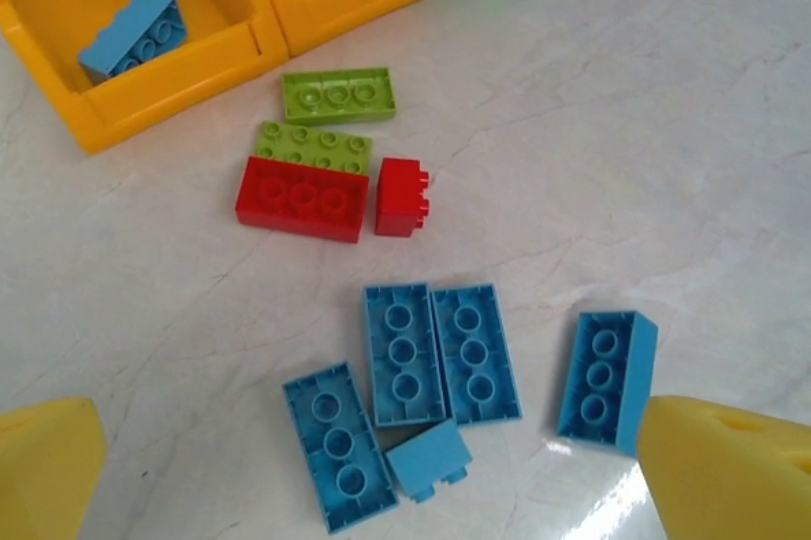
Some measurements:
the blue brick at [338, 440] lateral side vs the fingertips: left
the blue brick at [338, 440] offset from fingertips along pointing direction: 99 millimeters
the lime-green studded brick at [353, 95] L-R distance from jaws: left: 7 millimeters
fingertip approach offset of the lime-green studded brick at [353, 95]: 251 millimeters
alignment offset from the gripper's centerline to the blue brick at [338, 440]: left: 12 millimeters; down: 114 millimeters
